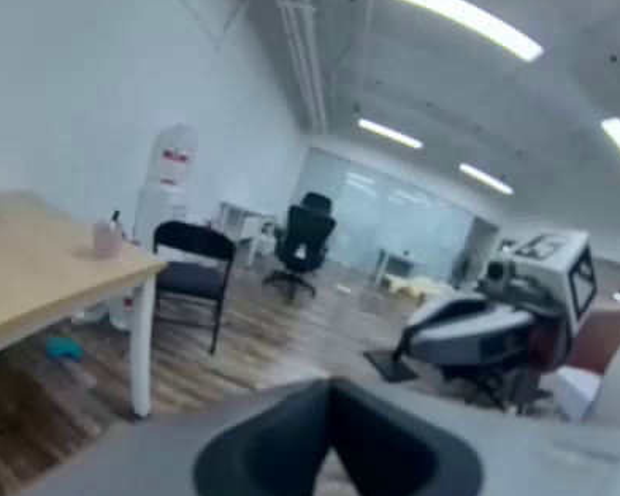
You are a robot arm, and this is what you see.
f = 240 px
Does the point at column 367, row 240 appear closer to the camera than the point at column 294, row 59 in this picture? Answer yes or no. No
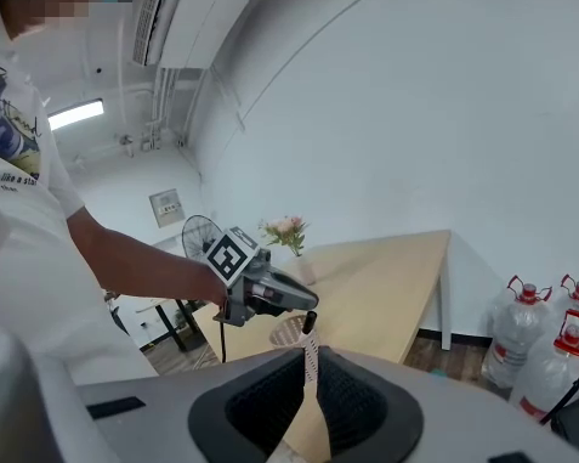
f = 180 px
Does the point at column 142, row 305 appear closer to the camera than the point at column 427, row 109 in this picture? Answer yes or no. No
